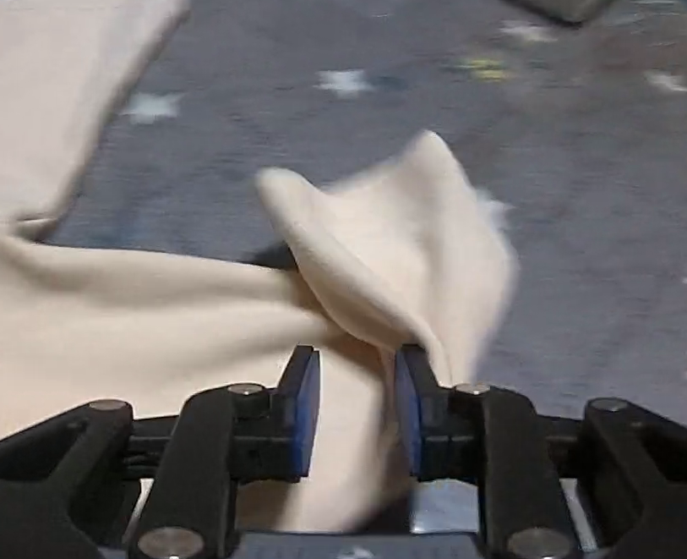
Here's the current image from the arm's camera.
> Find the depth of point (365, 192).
Along the camera's viewing axis, point (365, 192) is 189 mm out.
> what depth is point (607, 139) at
The distance from the camera to point (607, 139) is 273 mm.
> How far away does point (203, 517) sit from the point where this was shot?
In camera coordinates, point (203, 517) has a depth of 64 mm.
